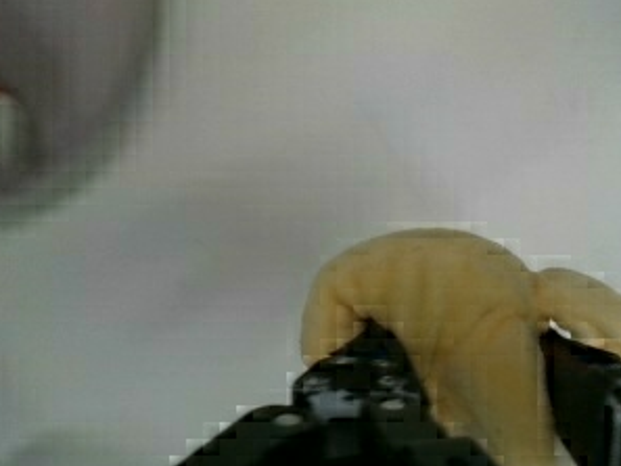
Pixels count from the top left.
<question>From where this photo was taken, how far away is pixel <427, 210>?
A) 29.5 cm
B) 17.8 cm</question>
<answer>A)</answer>
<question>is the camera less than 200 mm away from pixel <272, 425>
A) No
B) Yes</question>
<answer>B)</answer>
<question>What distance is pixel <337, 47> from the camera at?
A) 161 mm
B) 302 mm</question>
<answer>B)</answer>
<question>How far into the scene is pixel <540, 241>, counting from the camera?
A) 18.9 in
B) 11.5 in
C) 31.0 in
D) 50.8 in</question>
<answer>B)</answer>
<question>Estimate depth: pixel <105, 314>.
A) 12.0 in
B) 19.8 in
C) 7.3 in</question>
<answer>A)</answer>
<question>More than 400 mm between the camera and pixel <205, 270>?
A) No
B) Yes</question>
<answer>A)</answer>
